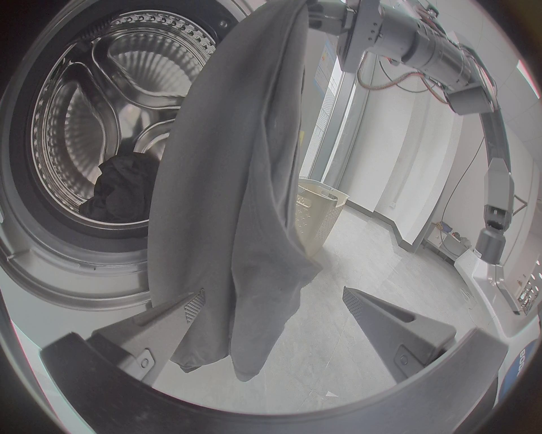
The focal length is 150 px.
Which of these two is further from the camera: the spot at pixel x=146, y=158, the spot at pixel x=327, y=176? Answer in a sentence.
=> Comparing how far the spot at pixel x=146, y=158 and the spot at pixel x=327, y=176 are from the camera, the farther is the spot at pixel x=327, y=176.
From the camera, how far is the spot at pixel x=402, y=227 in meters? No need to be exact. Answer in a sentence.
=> The range from the camera to the spot at pixel x=402, y=227 is 1.6 metres.
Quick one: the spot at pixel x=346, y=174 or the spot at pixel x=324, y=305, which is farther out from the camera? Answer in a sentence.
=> Between the spot at pixel x=324, y=305 and the spot at pixel x=346, y=174, the greater distance from the camera belongs to the spot at pixel x=346, y=174.
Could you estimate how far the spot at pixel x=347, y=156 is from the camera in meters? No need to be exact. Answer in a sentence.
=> The spot at pixel x=347, y=156 lies at roughly 1.8 metres from the camera.
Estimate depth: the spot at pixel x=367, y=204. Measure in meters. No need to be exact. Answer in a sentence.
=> The spot at pixel x=367, y=204 is at a depth of 2.0 metres.
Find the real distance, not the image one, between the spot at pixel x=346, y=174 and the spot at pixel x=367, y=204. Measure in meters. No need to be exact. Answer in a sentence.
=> A string stretched from the spot at pixel x=346, y=174 to the spot at pixel x=367, y=204 would measure 0.6 metres.
